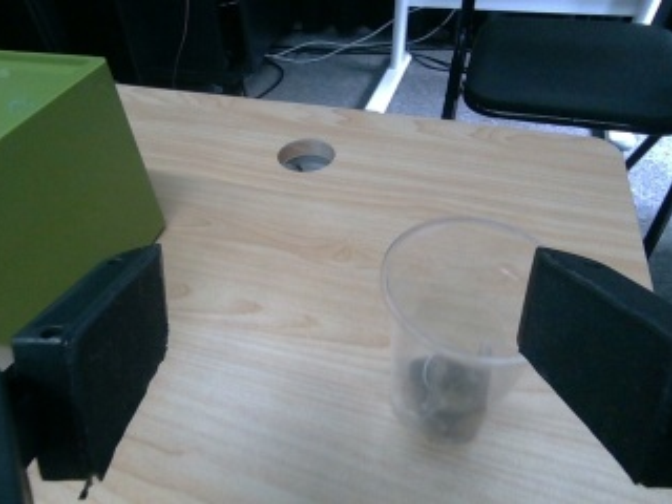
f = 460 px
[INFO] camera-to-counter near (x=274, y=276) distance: 30.0 centimetres
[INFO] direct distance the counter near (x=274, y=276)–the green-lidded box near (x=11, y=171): 15.9 centimetres
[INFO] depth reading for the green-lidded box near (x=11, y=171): 19.4 centimetres
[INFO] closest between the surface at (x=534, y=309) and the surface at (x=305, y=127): the surface at (x=534, y=309)
